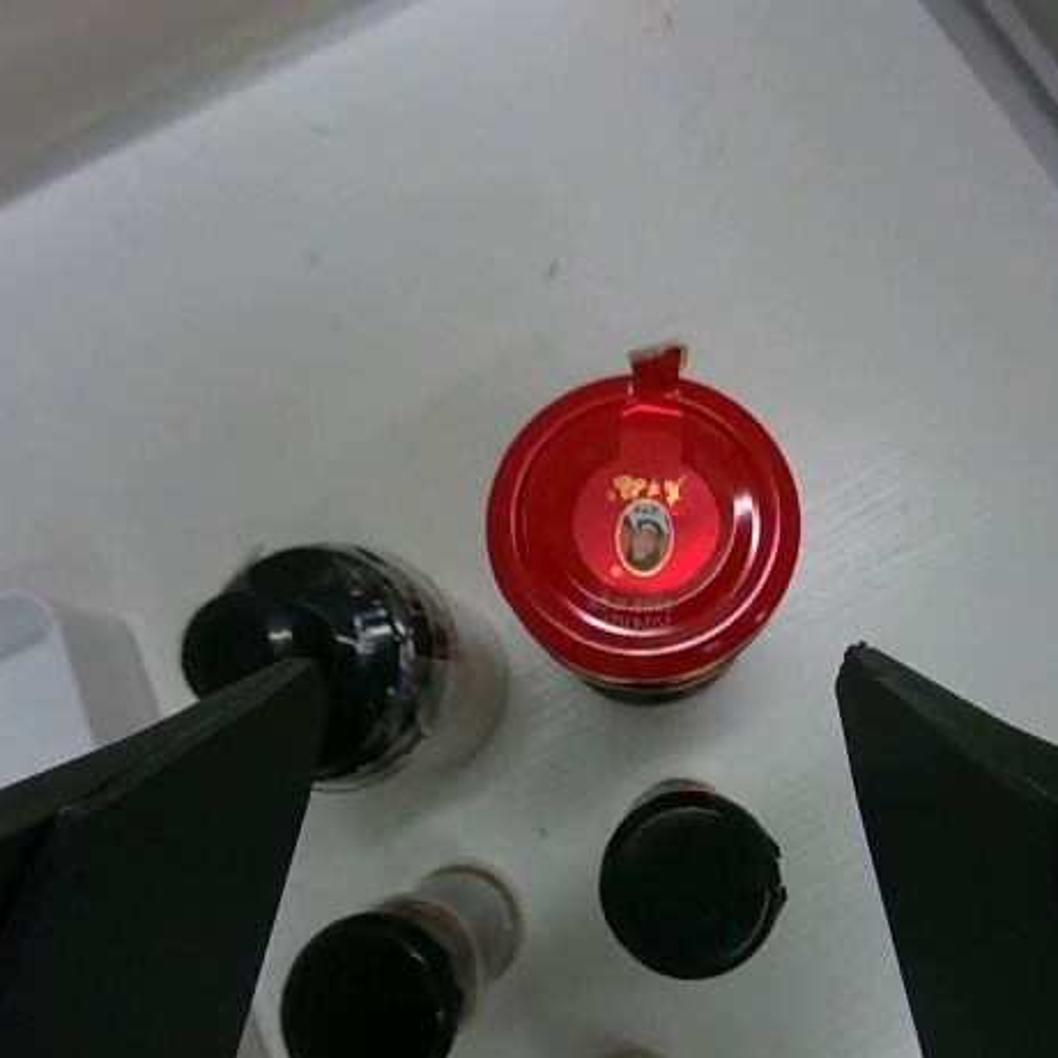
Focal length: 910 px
At what distance from the camera does the black-capped bottle @ (693,895) appear? [millimetres] A rough figure will do. 202 mm.
Would you say the black-capped bottle @ (693,895) is wider than 50 mm? Write 1 for yes and 0 for no. 0
